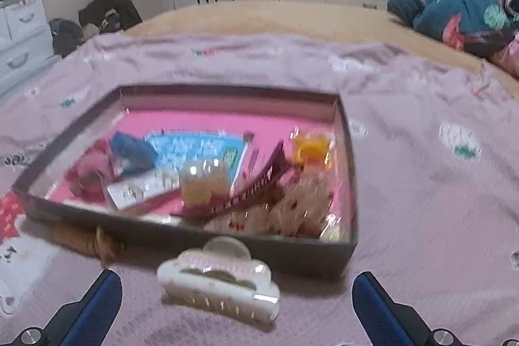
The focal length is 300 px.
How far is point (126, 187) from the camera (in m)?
0.249
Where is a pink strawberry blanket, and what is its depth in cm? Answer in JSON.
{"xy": [484, 230], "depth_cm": 19.5}
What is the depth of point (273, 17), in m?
0.954
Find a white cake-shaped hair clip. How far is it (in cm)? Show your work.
Location: (219, 278)
Endpoints: (212, 311), (232, 238)
Apparent size = √((232 − 212)² + (311 − 238)²) = 76 px
True size ≈ 4.8 cm
Depth = focal length × true size ÷ apparent size = 300 × 4.8 ÷ 76 = 18.9 cm
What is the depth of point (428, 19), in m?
0.799
